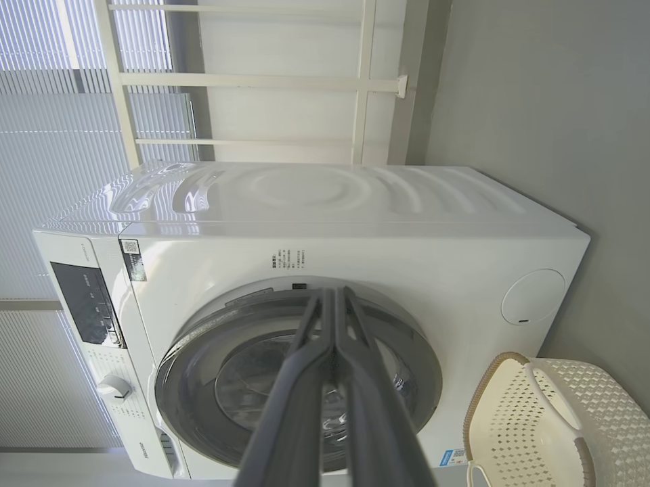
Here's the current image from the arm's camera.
Question: what is distance of the point at (330,42) to the camera
(Unit: inches) Return JSON.
Answer: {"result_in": 39.7}

Question: I'd like the distance from the camera to the point at (377,70). (Unit: inches) Return JSON.
Answer: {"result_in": 41.8}

Question: i need the depth for the point at (428,69)
(Unit: inches) Return JSON.
Answer: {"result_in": 37.5}

Question: Depth to the point at (59,99), please. (Unit: inches) Return JSON.
Answer: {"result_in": 40.6}

Question: i need the depth for the point at (33,103)
(Unit: inches) Return JSON.
Answer: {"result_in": 40.5}

Question: What's the spatial distance between the point at (33,103) and the point at (326,52)? (Unit: inches) Return JSON.
Answer: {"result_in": 37.4}

